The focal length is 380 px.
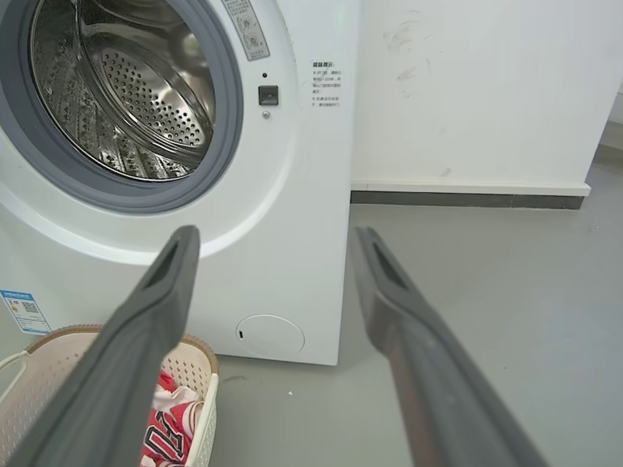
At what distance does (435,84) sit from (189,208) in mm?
722

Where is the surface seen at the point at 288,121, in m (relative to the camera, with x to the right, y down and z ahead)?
(-0.028, -0.129, 0.433)

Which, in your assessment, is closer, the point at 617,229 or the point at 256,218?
the point at 256,218

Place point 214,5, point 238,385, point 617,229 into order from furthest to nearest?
point 617,229, point 238,385, point 214,5

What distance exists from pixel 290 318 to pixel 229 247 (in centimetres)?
15.9

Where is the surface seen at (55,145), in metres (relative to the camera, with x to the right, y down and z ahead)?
(-0.374, -0.129, 0.517)

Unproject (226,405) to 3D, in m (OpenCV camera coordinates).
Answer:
(-0.141, 0.281, 0.627)

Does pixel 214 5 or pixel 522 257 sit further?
pixel 522 257

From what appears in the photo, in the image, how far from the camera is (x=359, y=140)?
1041mm

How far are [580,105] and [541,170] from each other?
178 mm

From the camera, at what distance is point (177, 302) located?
0.291 feet

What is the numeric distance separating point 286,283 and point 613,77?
944 millimetres

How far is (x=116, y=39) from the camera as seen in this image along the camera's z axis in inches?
28.79

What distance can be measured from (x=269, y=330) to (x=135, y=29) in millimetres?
642

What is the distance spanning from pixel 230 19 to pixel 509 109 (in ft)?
2.746

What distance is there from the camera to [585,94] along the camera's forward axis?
0.967 metres

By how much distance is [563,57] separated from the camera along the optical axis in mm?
920

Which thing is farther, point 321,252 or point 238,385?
point 238,385

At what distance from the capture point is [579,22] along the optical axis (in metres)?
0.878

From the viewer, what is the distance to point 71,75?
2.390 feet

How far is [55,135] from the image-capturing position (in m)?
0.522

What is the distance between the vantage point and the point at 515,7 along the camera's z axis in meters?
0.862

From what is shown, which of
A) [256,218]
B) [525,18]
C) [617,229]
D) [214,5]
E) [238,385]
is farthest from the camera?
[617,229]
